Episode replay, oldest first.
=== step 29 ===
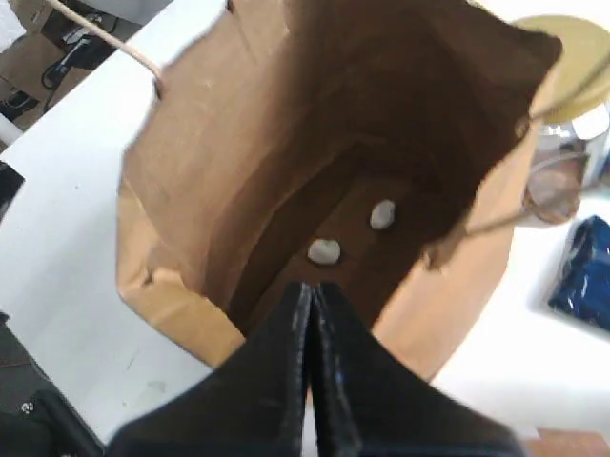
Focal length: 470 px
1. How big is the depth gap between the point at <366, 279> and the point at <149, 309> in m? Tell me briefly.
0.22 m, approximately.
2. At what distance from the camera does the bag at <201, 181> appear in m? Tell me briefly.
0.30 m or so.
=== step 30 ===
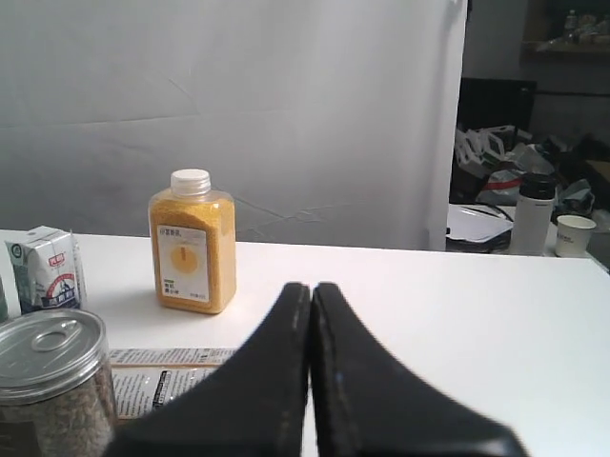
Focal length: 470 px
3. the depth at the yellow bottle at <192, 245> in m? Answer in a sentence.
It's about 0.51 m away.
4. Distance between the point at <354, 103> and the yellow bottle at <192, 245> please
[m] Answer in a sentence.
They're about 0.48 m apart.
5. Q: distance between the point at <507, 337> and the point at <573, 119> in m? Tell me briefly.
About 2.84 m.
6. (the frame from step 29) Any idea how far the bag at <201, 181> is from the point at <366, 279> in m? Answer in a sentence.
It's about 0.19 m.
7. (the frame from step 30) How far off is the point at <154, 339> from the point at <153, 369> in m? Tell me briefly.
About 0.09 m, straight-line.
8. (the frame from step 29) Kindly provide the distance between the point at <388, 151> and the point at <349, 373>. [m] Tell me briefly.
Around 0.37 m.
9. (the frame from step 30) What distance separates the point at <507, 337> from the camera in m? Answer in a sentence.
That's 0.51 m.
